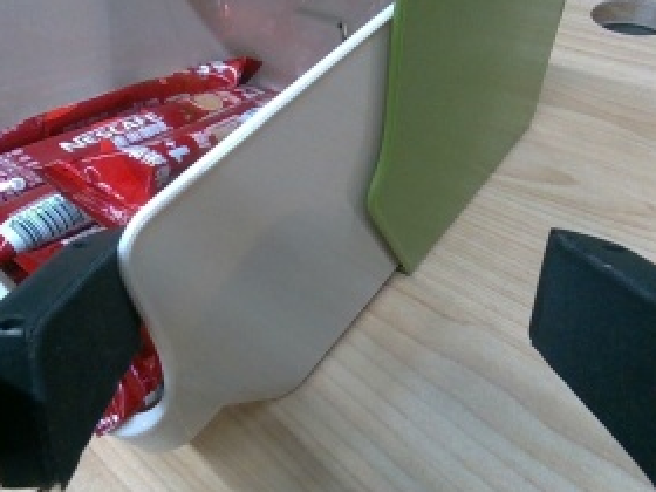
**Question:** I'm trying to tell which is farther from the camera, pixel [479, 137] or pixel [284, 441].
**Answer:** Pixel [479, 137].

**Question:** Depth reading at the sachets at pixel [83, 165]?
**Answer:** 155 mm.

**Question:** So how far away from us is pixel [528, 106] in this picture?
**Answer:** 246 mm.

**Question:** Which sits further from the lens, the green sleeve at pixel [469, 83] or pixel [155, 394]?
**Answer:** The green sleeve at pixel [469, 83].

